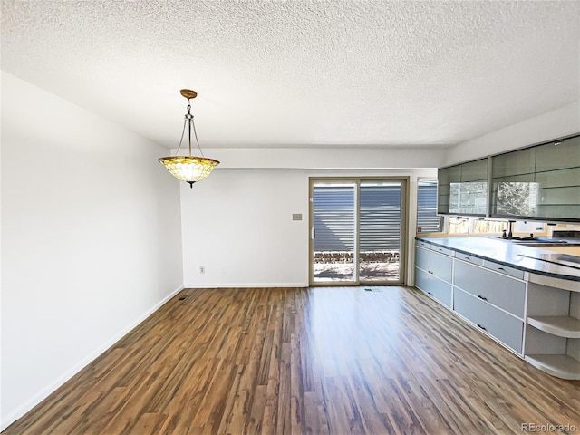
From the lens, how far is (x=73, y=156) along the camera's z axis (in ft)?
6.91

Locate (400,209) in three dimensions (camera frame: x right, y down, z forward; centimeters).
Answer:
(208, -15, 429)

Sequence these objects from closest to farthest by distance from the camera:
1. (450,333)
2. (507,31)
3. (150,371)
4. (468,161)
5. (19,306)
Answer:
(507,31)
(19,306)
(150,371)
(450,333)
(468,161)

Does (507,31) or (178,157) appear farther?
(178,157)

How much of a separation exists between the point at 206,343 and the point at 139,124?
267cm

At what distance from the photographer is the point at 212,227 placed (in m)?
4.23

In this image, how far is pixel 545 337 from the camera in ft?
7.13

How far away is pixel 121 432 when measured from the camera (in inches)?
61.4

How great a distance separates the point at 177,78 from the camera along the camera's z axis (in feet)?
5.50

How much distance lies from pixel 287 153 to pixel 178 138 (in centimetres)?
166

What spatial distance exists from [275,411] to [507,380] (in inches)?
80.6

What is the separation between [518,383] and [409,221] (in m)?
2.65

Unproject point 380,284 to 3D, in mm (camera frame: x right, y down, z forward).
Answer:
(1721, 1272, 4328)

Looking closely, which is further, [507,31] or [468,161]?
[468,161]

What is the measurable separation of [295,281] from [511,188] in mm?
3389

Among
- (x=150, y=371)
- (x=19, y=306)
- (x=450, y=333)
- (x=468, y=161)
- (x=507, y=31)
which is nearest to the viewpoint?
(x=507, y=31)

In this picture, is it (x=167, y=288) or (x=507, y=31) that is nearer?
(x=507, y=31)

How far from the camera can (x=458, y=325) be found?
289 cm

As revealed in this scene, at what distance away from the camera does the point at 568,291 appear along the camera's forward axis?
2.21 meters

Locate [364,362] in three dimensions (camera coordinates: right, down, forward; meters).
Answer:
(0.73, 1.43, 2.22)

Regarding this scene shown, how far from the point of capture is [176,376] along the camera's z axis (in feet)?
6.81

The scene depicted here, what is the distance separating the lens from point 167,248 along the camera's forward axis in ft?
12.1

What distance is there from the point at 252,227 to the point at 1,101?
10.3 ft
